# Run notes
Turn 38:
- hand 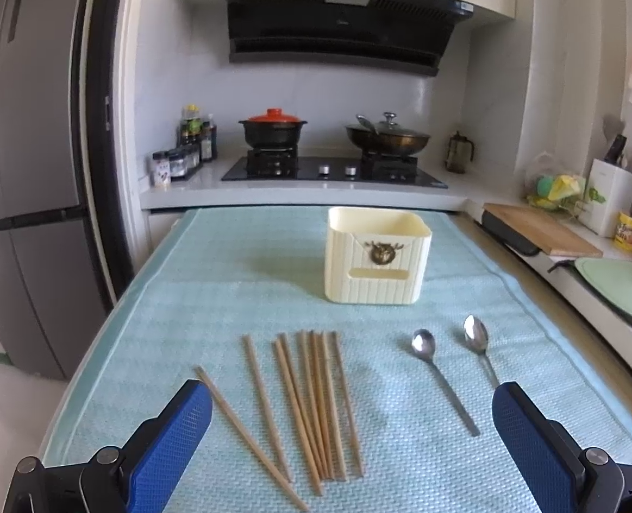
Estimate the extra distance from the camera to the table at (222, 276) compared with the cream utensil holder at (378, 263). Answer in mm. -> 104 millimeters
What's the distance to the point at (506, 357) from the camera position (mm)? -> 422 millimeters
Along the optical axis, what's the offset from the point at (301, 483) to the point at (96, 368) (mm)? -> 115 millimeters
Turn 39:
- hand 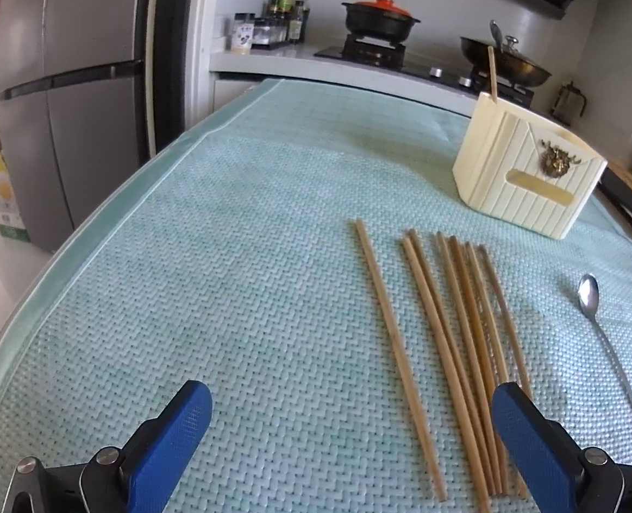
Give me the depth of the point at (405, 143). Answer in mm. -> 494 millimeters
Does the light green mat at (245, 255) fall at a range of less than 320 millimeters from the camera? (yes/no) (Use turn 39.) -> Yes
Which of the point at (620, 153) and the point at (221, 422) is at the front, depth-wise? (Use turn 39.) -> The point at (221, 422)
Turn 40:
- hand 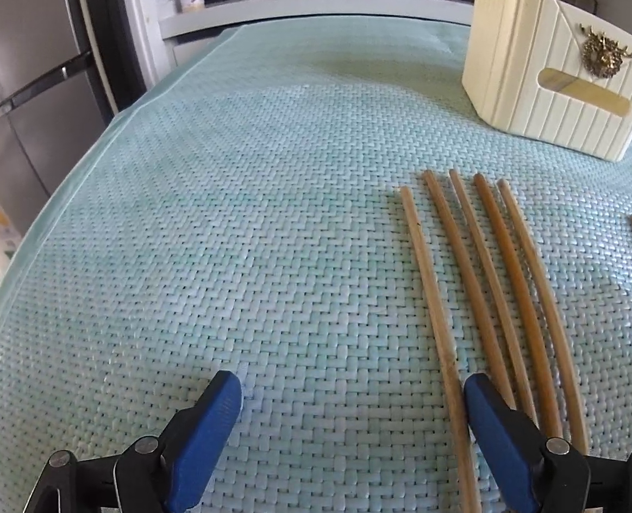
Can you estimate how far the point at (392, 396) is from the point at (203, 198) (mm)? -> 153 millimeters
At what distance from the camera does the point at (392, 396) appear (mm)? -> 112 millimeters
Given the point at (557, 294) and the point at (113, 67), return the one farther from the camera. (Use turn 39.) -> The point at (113, 67)
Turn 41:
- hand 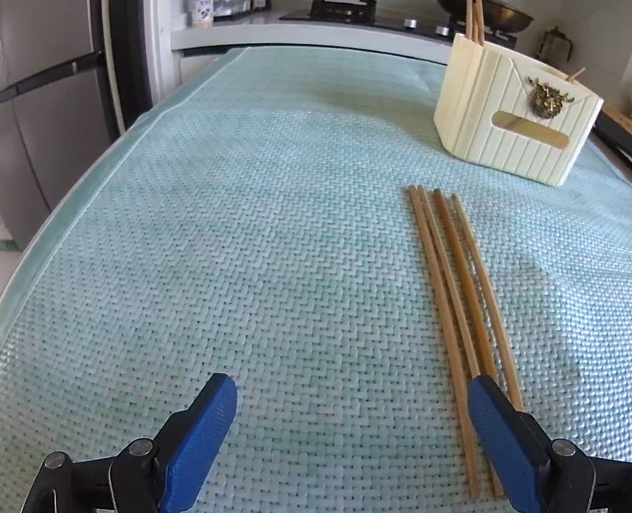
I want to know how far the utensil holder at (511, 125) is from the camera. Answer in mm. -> 278 millimeters
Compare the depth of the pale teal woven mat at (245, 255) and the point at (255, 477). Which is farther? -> The pale teal woven mat at (245, 255)
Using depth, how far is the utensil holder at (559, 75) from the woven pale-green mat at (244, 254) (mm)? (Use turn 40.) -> 256 millimeters
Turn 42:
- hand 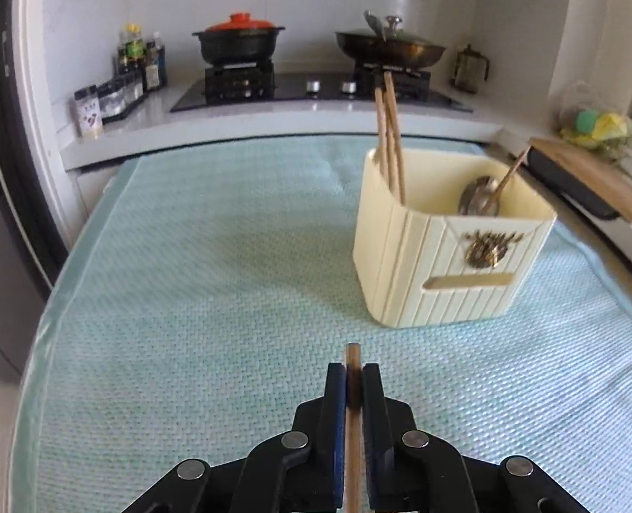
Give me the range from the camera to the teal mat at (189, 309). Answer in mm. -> 311 millimeters
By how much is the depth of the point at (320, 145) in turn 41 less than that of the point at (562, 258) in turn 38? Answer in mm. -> 283 millimeters
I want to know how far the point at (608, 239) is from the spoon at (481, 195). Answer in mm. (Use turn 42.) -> 404 millimeters
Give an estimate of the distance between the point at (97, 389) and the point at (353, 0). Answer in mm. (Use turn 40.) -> 716 millimeters
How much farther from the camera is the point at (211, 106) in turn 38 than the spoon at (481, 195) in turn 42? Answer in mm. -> 1011 millimeters
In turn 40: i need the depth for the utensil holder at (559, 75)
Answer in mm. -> 176 millimeters
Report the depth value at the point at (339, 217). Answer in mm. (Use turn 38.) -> 595 millimeters
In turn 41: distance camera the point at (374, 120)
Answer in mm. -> 358 millimeters
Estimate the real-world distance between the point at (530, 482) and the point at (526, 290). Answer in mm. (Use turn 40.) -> 99 millimeters
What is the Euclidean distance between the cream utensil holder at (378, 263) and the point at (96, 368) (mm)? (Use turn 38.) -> 449 millimeters
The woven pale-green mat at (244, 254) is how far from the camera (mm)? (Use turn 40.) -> 162 millimeters
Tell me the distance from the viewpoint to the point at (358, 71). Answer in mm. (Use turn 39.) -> 702 millimeters
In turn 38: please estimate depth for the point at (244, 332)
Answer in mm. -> 472 millimeters
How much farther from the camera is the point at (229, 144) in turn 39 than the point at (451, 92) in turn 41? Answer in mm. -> 86 millimeters
